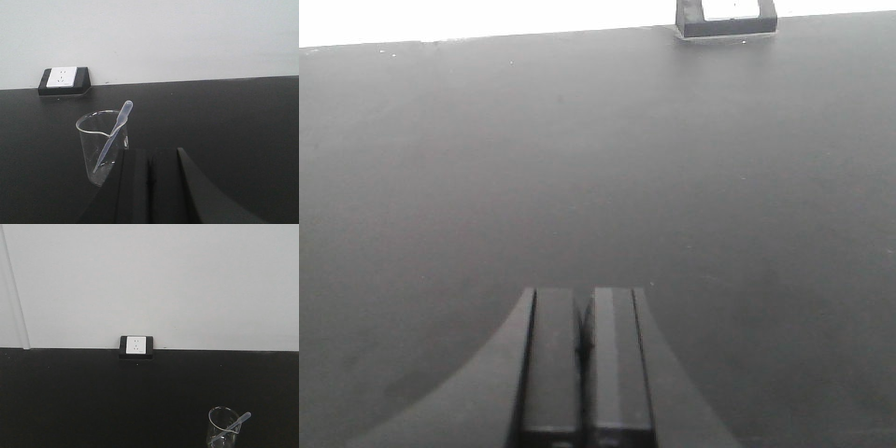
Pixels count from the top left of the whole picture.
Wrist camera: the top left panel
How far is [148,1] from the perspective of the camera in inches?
30.40

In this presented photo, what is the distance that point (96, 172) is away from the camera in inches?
15.09

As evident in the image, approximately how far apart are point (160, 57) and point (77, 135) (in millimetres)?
418

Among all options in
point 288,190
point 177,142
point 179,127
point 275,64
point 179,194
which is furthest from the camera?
point 275,64

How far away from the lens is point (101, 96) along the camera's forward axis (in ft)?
2.562

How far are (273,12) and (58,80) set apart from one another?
27.26 inches

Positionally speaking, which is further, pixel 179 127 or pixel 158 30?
pixel 158 30

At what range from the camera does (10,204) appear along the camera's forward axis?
0.361 meters

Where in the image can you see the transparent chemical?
(115, 133)

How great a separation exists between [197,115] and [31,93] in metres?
0.567

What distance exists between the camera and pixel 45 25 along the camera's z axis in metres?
0.822

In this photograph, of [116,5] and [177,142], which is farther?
[116,5]

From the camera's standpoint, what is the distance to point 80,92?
2.676ft

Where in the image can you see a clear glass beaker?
[89, 156]

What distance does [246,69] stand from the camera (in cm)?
83.2

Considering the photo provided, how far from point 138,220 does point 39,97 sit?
0.810 m

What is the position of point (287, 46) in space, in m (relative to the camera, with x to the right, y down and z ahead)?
(0.426, -0.205, 0.794)

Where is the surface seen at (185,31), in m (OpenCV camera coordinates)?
(0.111, -0.253, 0.799)

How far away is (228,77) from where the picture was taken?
843 millimetres
